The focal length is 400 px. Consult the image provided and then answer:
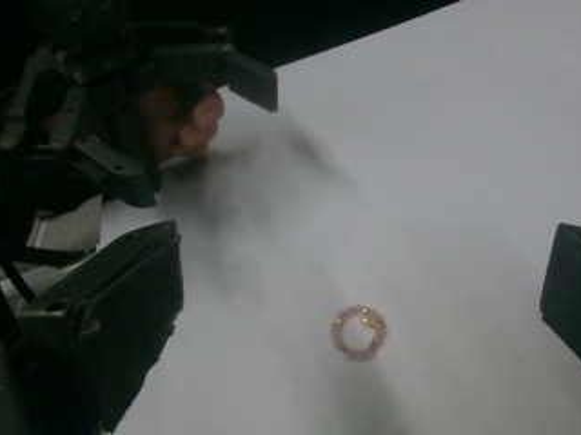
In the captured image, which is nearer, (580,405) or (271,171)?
(580,405)

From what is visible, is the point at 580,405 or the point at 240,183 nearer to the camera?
the point at 580,405

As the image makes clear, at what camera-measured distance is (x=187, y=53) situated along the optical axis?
233 mm

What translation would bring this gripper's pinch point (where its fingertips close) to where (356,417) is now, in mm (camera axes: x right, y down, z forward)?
(10, 76, 49)

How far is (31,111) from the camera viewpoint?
0.650 ft

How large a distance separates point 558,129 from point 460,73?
0.110 m

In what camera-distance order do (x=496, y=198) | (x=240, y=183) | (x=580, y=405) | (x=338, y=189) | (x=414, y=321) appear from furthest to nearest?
(x=240, y=183)
(x=338, y=189)
(x=496, y=198)
(x=414, y=321)
(x=580, y=405)

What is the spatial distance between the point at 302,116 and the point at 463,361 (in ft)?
0.794

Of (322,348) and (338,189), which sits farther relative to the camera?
(338,189)

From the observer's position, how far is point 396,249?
21.6 centimetres

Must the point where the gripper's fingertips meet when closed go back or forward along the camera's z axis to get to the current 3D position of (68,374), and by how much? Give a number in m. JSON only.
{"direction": "back", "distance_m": 0.051}

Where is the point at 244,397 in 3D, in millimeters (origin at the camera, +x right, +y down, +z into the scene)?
(-21, 82, 180)

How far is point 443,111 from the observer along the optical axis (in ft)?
0.977

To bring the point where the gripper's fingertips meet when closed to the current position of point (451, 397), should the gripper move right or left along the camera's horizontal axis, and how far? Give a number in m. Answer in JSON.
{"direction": "right", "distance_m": 0.048}

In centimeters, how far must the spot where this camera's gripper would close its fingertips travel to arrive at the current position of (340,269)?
10.9

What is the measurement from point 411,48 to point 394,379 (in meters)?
0.340

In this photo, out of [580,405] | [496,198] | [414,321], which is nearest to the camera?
[580,405]

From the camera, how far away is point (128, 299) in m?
0.072

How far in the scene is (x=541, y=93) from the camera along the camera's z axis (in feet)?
0.932

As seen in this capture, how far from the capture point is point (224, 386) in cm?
18.7

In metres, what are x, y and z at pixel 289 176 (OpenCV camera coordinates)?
(0.000, -0.030, 0.288)

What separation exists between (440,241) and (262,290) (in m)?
0.102

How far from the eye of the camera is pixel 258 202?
275 millimetres

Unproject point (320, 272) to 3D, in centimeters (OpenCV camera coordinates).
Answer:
(1.7, 3.1, 21.9)

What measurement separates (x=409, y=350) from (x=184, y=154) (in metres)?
0.215

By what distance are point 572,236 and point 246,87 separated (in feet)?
0.661

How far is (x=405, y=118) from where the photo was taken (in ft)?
0.997
